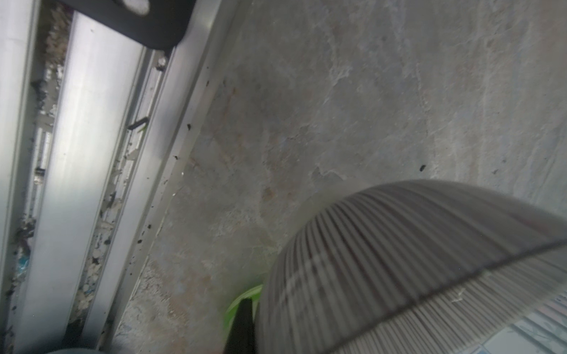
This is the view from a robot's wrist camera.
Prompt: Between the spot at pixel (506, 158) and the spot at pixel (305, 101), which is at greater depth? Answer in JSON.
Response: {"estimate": "spot at pixel (506, 158)"}

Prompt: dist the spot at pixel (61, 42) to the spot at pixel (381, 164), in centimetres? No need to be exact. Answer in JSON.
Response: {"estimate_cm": 18}

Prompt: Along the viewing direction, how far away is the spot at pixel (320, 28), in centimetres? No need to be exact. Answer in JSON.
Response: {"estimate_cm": 11}

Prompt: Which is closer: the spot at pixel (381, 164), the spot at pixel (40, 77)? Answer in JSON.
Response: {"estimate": "spot at pixel (40, 77)"}

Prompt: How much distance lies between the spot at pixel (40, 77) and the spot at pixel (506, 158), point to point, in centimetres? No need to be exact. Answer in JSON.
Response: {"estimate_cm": 34}

